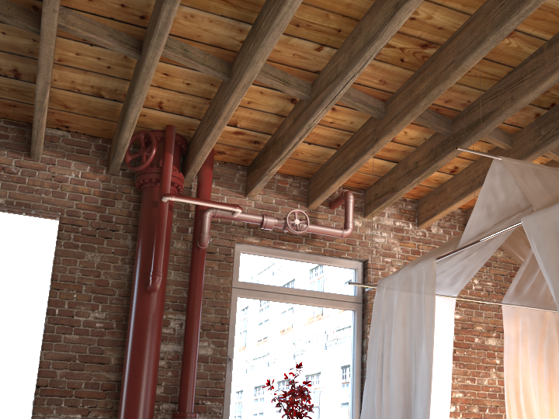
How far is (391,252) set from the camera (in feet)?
21.2

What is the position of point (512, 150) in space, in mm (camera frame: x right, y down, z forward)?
(1873, -473, 5437)

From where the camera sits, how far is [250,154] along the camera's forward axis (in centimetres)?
598

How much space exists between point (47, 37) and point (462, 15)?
2.43 metres

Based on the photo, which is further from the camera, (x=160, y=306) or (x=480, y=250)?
(x=160, y=306)

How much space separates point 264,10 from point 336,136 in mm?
1675

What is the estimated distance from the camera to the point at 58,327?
5.25 metres

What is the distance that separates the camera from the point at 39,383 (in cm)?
508

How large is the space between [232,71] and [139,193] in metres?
1.59

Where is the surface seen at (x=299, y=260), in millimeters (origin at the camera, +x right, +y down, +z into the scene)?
(183, 463, 6207)

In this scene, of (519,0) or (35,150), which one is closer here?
(519,0)

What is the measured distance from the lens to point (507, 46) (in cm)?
443

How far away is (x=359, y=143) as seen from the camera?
5.42 m

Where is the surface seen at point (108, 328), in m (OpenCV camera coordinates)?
(-1.32, 0.93, 5.37)

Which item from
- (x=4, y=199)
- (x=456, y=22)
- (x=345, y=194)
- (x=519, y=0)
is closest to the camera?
(x=519, y=0)

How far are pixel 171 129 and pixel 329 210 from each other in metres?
1.68

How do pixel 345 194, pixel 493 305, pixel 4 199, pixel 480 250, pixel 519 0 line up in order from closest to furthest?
pixel 519 0, pixel 480 250, pixel 4 199, pixel 345 194, pixel 493 305

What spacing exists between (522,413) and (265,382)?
6.92 feet

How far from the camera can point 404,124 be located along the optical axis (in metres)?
4.85

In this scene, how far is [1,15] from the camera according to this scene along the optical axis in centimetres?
423

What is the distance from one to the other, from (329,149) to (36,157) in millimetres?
2325

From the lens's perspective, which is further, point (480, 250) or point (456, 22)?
point (480, 250)

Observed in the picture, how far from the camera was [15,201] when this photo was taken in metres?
5.44
